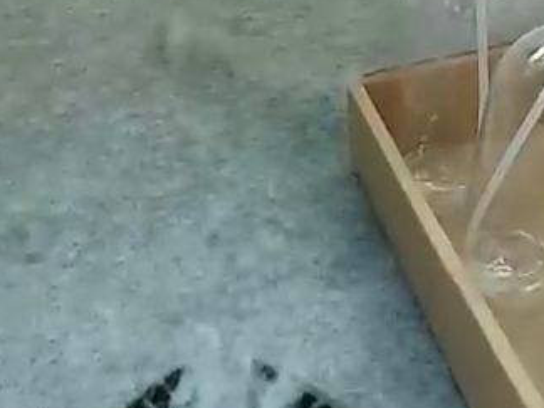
Estimate the true distance between the spot at pixel (x=301, y=41) and the spot at pixel (x=304, y=180). (Unit: cm) Roughly is fine. Format: JSON
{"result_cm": 9}
Say which is more distant from the camera: the spot at pixel (x=301, y=41) or the spot at pixel (x=454, y=88). Format: JSON
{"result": "spot at pixel (x=301, y=41)"}
Of the spot at pixel (x=360, y=93) and the spot at pixel (x=415, y=214), is the latter farther from the camera? Format: JSON
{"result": false}
Estimate the camera's range to the spot at pixel (x=507, y=229). (Unit: cm) Roughly is fine. Format: JSON
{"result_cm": 26}
What's the depth to the spot at pixel (x=304, y=180)? (Unit: cm) Roughly is fine. Format: JSON
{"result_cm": 31}
Is the spot at pixel (x=242, y=316) less than 63 centimetres away from where the picture was taken? Format: JSON
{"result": true}
Say how far the spot at pixel (x=242, y=316) is from the spot at pixel (x=454, y=88). (Unit: cm) Roughly is fine. Format: JSON
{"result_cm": 12}
